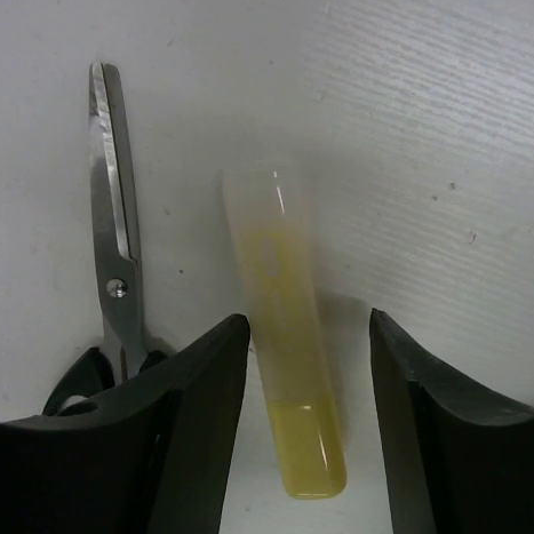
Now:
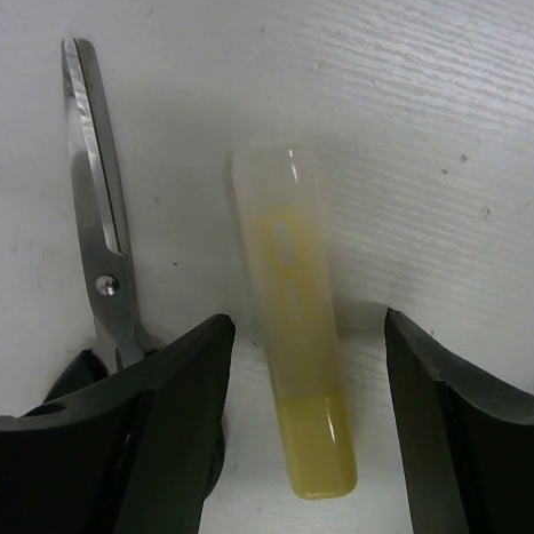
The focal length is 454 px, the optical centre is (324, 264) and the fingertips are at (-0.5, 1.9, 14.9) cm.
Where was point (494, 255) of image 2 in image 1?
[478, 277]
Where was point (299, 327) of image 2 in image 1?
[285, 335]
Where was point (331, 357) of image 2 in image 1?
[318, 364]
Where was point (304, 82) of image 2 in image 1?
[307, 110]
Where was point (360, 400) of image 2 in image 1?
[350, 401]
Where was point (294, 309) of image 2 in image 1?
[281, 318]
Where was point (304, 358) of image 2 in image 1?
[292, 364]
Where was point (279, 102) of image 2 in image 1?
[283, 127]
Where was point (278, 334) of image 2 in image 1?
[268, 340]
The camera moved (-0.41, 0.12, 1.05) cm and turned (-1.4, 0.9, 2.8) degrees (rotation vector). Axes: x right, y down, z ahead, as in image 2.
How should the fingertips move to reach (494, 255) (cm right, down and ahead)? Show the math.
Match in image 1: (478, 277)
Lens distortion: small
Corrected for the turn = (478, 277) rotated by (1.4, -0.9, -2.8) degrees = (470, 259)
Parallax in x = 470 - 494 = -24 px
Pixels from centre = 470 - 324 = 146 px
Depth = (focal length · move right - pixels from centre · move ahead) / parallax = (454 · (-0.41) - 146 · 1.05) / (-24) = (-186.14 - 153.3) / (-24) = -339.44 / (-24) = 14.1 cm
Right of the camera = (x - centre x) · depth / focal length = (494 - 324) · 14.1 / 454 = 5.3 cm
Down from the camera = (y - centre y) · depth / focal length = (255 - 264) · 14.1 / 454 = -0.3 cm
Offset = (right, down, depth) - fingertips = (5.3, -0.3, 14.1) - (-0.5, 1.9, 14.9) = (5.8, -2.2, -0.8) cm
Between the fingers? no
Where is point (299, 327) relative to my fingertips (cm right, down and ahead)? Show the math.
Match in image 1: (285, 335)
Lens distortion: too large to triangulate
Depth by eye ≈ 13.7 cm
Right of the camera = (x - centre x) · depth / focal length = (299 - 324) · 13.7 / 454 = -0.8 cm
Down from the camera = (y - centre y) · depth / focal length = (327 - 264) · 13.7 / 454 = 1.9 cm
Offset = (right, down, depth) - fingertips = (-0.8, 1.9, 13.7) - (-0.5, 1.9, 14.9) = (-0.3, 0.0, -1.2) cm
Between the fingers? yes
